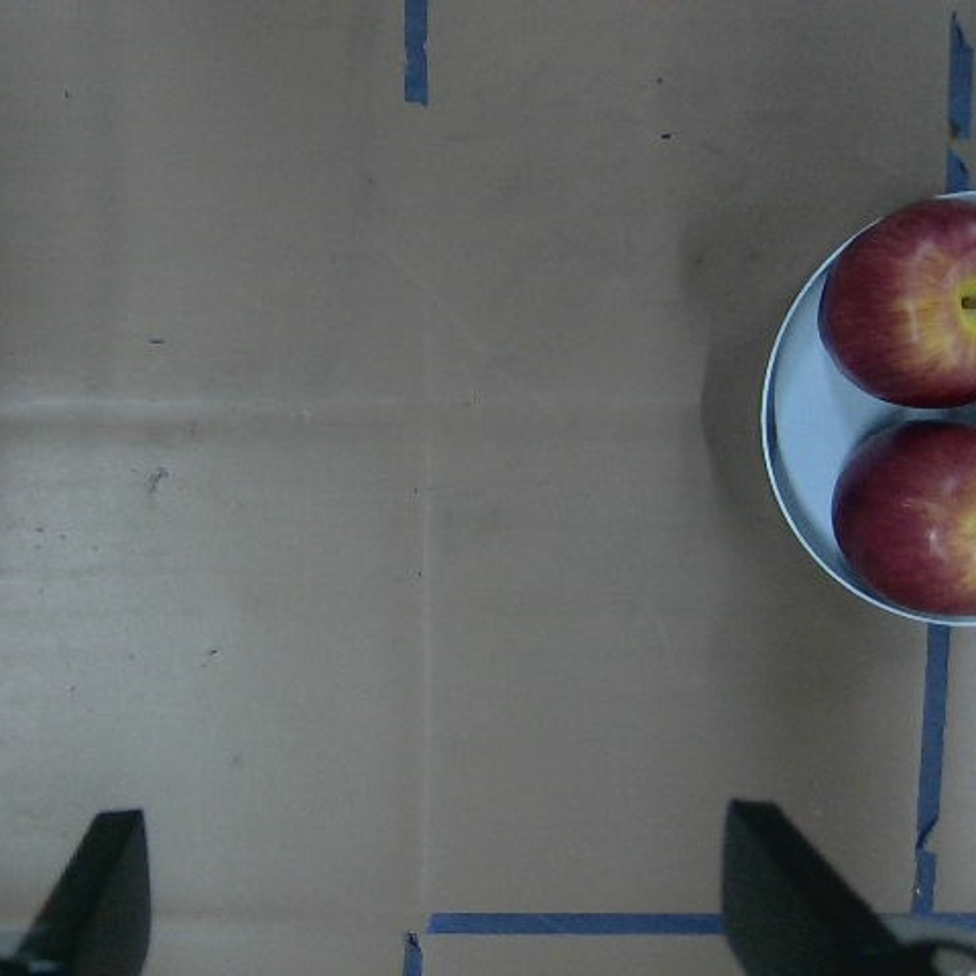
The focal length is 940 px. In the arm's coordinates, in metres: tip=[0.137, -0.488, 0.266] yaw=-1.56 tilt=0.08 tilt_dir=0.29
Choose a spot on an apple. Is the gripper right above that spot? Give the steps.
Apple: at (913, 299)
Spot straight below the gripper: (402, 605)
Gap right in the picture ≈ 0.186 m
Gap up in the picture ≈ 0.120 m
Picture right, in the arm's axes = (cos(yaw), sin(yaw)) = (cos(-1.56), sin(-1.56)) = (0.011, -1.000)
Picture up, in the arm's axes = (-sin(yaw), cos(yaw)) = (1.000, 0.011)
Move = gap right × picture right + gap up × picture up = 0.186 × (0.011, -1.000) + 0.120 × (1.000, 0.011) = (0.122, -0.185) m
Goal = tip + move = (0.137, -0.488) + (0.122, -0.185) = (0.259, -0.673) m
Distance to move = √(0.122² + (-0.185)²) = 0.222 m
Lined up (within 0.02 m)? 0.222 ≥ 0.02, so no
